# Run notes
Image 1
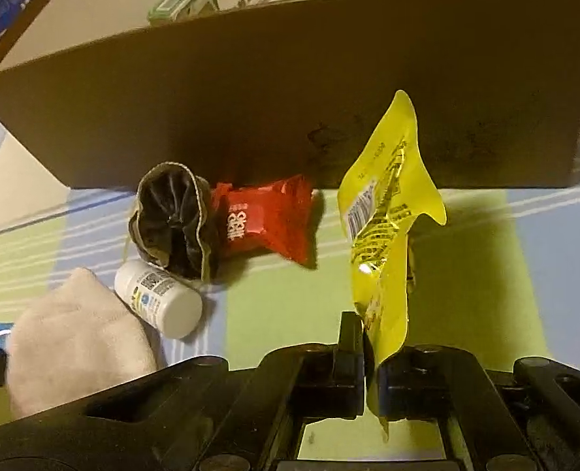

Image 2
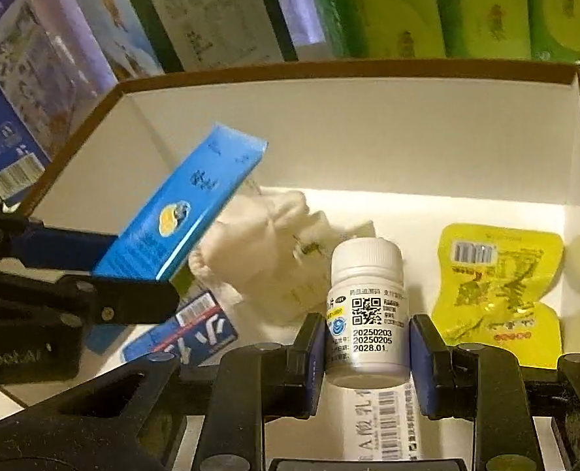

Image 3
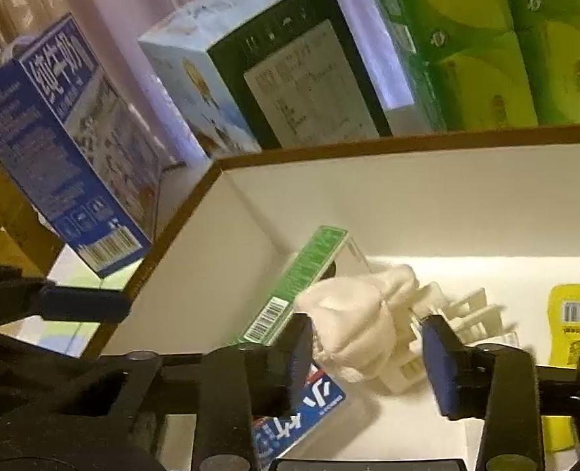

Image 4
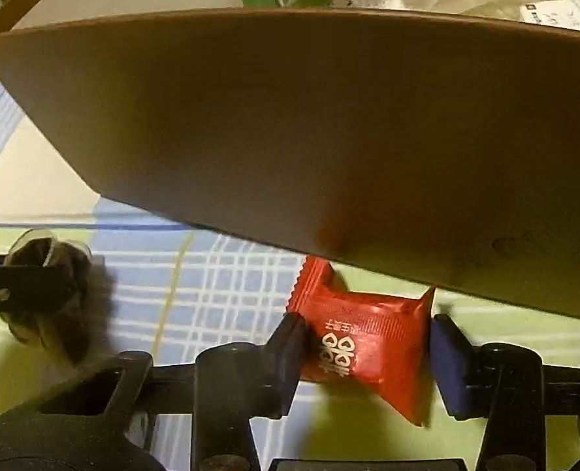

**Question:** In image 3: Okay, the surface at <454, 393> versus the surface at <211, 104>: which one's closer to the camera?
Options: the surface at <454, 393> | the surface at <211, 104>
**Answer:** the surface at <454, 393>

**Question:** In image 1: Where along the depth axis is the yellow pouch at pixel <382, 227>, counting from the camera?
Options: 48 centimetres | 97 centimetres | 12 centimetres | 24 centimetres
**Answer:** 12 centimetres

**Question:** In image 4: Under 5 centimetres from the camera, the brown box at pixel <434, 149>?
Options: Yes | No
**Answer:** No

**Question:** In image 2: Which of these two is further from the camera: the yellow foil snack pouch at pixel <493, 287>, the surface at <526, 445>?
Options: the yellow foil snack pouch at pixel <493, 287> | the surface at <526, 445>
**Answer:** the yellow foil snack pouch at pixel <493, 287>

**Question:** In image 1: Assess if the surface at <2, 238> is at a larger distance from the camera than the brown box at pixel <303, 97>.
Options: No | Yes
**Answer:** Yes

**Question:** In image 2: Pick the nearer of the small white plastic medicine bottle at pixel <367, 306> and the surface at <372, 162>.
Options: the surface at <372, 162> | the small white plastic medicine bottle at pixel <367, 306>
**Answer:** the small white plastic medicine bottle at pixel <367, 306>

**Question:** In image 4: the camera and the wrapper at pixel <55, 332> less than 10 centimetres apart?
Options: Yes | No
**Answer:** No

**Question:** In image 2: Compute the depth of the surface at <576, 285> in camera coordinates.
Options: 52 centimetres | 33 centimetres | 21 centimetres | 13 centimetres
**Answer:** 21 centimetres

